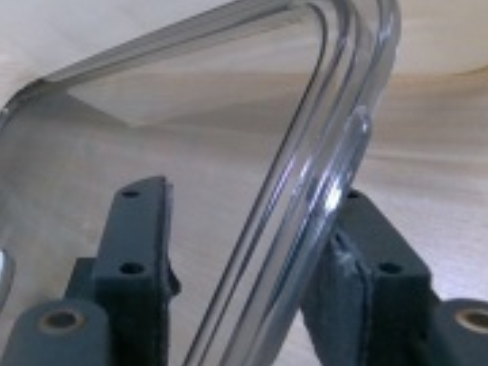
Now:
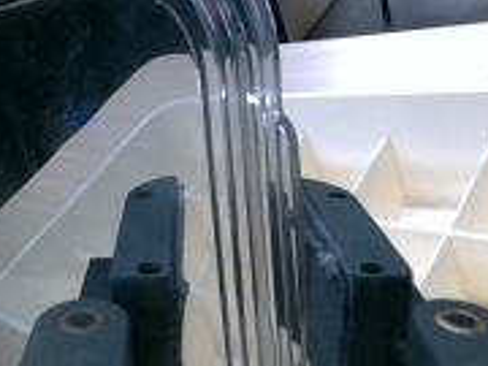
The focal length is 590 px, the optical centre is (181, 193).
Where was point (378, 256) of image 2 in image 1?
on the gripper
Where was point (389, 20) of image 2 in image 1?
out of view
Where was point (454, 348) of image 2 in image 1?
on the gripper
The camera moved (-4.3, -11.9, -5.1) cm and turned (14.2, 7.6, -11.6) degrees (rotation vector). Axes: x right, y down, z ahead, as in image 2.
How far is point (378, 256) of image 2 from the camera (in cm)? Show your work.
Same point in image 1: it moves with the camera, so can't triangulate
Depth by eye: about 8.0 cm
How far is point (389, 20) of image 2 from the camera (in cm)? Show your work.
Same point in image 1: out of view, so can't triangulate
Depth by eye: about 187.3 cm
